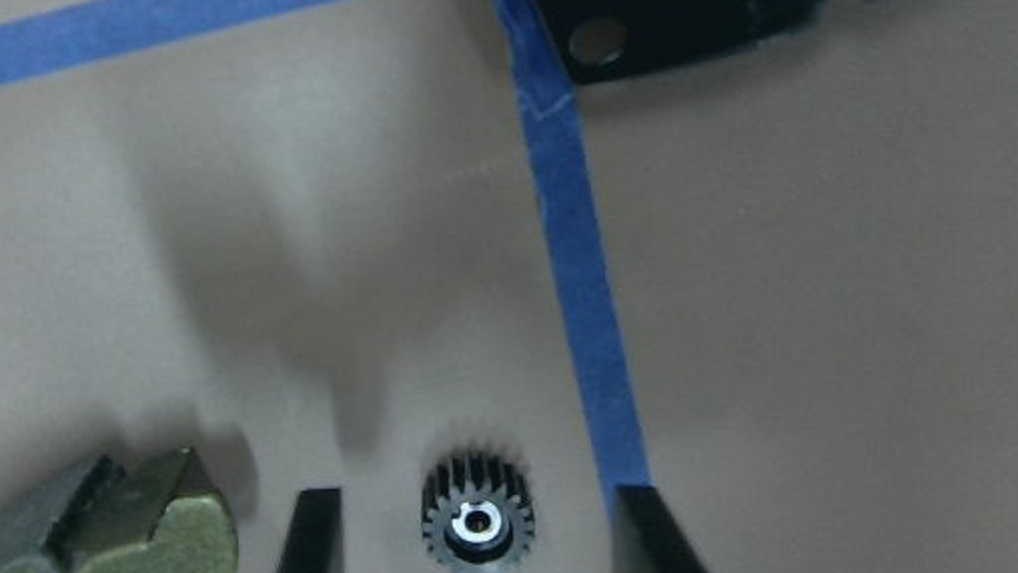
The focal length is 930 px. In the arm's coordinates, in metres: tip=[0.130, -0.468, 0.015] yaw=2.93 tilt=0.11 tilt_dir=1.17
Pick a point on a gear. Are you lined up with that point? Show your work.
Gear: pixel (475, 507)
Spot straight below the gripper: (471, 488)
Gap right in the picture ≈ 0.001 m
Gap up in the picture ≈ -0.004 m
Picture right, in the arm's axes = (cos(yaw), sin(yaw)) = (cos(2.93), sin(2.93)) = (-0.978, 0.210)
Picture up, in the arm's axes = (-sin(yaw), cos(yaw)) = (-0.210, -0.978)
Move = gap right × picture right + gap up × picture up = 0.001 × (-0.978, 0.210) + (-0.004) × (-0.210, -0.978) = (0.000, 0.004) m
New position = tip + move = (0.130, -0.468) + (0.000, 0.004) = (0.130, -0.464) m
Length of the move = √(0.000² + 0.004²) = 0.004 m
Lined up (within 0.02 m)? 0.004 < 0.02, so yes
